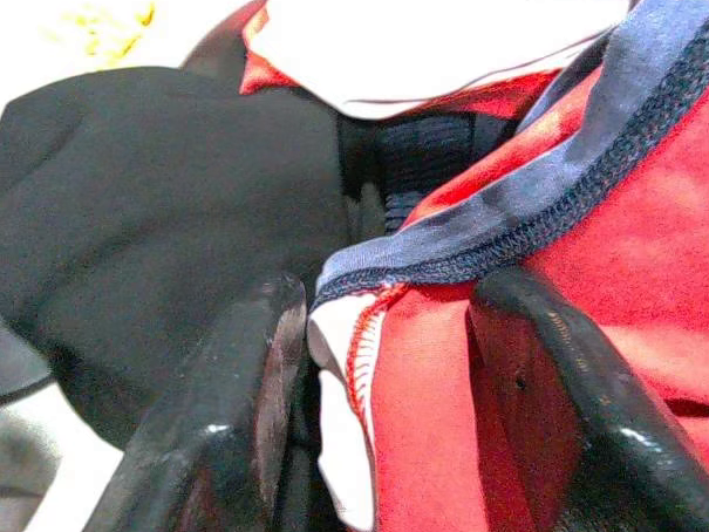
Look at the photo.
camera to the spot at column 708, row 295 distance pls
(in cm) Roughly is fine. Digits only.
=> 9
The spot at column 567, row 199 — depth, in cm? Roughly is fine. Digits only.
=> 9
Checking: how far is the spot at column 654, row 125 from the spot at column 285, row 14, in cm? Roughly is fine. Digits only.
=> 16
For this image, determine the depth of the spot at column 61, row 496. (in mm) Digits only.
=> 607
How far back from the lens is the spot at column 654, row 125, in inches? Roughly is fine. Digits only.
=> 3
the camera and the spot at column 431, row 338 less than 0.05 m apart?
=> nope
